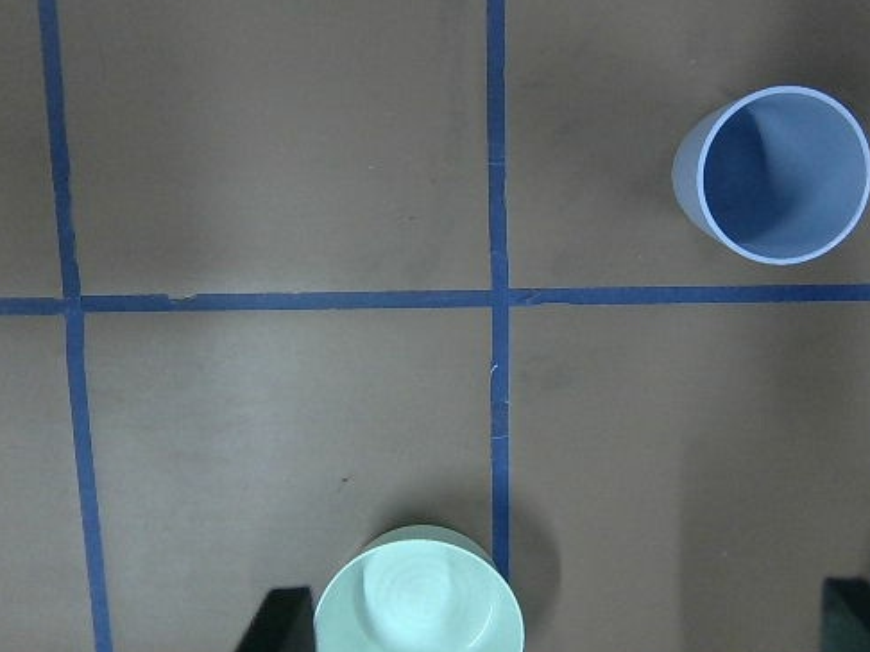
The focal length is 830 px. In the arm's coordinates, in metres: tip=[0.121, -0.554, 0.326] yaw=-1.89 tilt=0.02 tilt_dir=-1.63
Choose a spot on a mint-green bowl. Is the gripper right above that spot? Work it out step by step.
Mint-green bowl: at (419, 631)
Where the gripper would land: (510, 341)
Gap right in the picture ~ -0.059 m
Gap up in the picture ~ -0.181 m
Picture right, in the arm's axes = (cos(yaw), sin(yaw)) = (cos(-1.89), sin(-1.89)) = (-0.314, -0.949)
Picture up, in the arm's axes = (-sin(yaw), cos(yaw)) = (0.949, -0.314)
Move = gap right * picture right + gap up * picture up = -0.059 * (-0.314, -0.949) + (-0.181) * (0.949, -0.314) = (-0.153, 0.113) m
Goal = tip + move = (0.121, -0.554) + (-0.153, 0.113) = (-0.032, -0.441) m
Length of the move = sqrt((-0.153)**2 + 0.113**2) = 0.190 m
Lined up (within 0.02 m)? 0.190 >= 0.02, so no
